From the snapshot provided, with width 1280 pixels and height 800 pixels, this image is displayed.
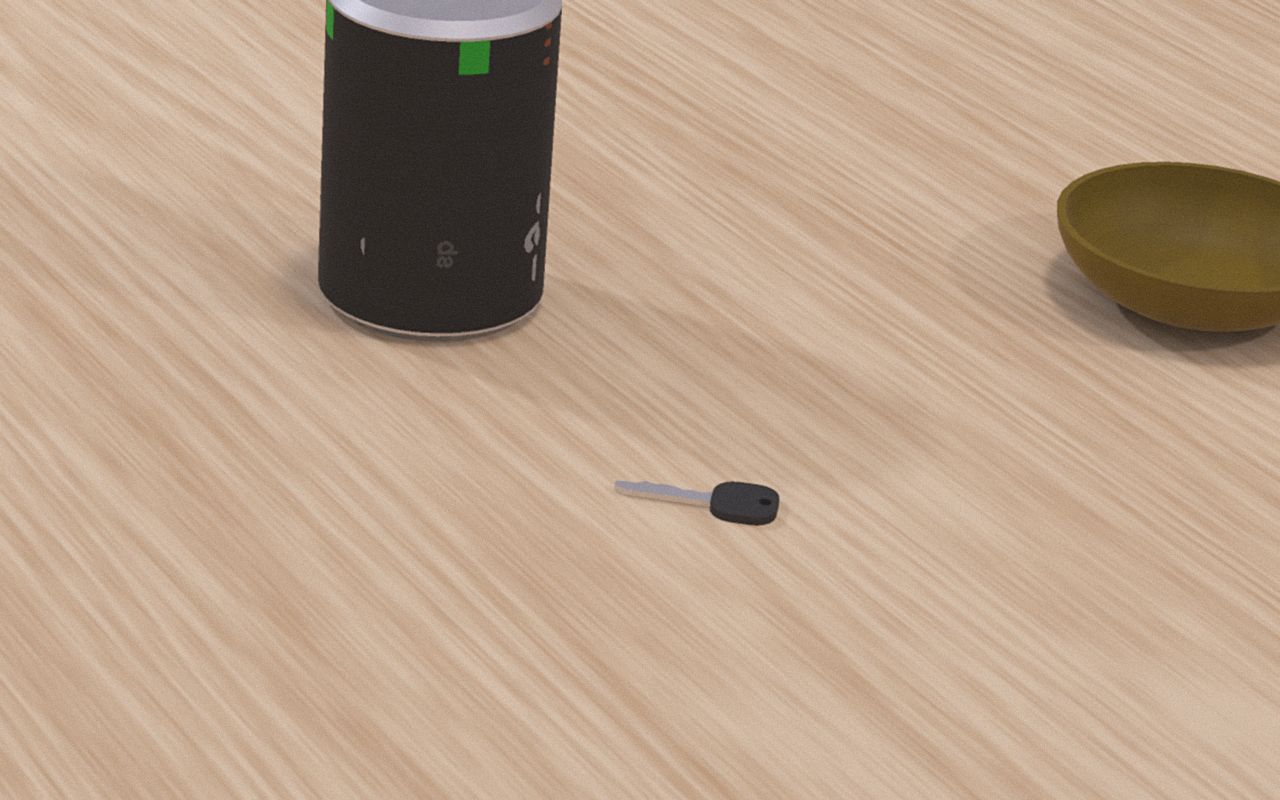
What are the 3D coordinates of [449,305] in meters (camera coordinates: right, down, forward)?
(-0.060, -0.030, 1.037)

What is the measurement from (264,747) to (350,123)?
0.820 ft

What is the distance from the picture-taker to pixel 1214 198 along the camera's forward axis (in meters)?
1.15

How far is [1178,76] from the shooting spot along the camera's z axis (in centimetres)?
129.4

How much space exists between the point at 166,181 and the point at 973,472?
12.51 inches

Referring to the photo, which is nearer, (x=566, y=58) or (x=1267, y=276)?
(x=1267, y=276)

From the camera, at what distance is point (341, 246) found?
104.1 centimetres

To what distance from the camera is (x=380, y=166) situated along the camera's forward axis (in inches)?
40.05

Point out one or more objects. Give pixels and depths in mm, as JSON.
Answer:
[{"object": "can", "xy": [437, 163], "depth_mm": 1013}, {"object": "bowl", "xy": [1179, 242], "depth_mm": 1141}]

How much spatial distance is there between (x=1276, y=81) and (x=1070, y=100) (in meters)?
0.09

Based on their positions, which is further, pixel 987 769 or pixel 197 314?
pixel 197 314

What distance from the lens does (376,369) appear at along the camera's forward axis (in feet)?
3.37

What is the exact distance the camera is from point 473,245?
40.51 inches

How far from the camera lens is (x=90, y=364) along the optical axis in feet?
3.33

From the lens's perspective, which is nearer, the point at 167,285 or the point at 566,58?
the point at 167,285

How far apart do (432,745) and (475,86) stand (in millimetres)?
242

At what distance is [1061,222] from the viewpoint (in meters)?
1.09

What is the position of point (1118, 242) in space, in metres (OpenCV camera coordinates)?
(0.166, -0.055, 1.133)
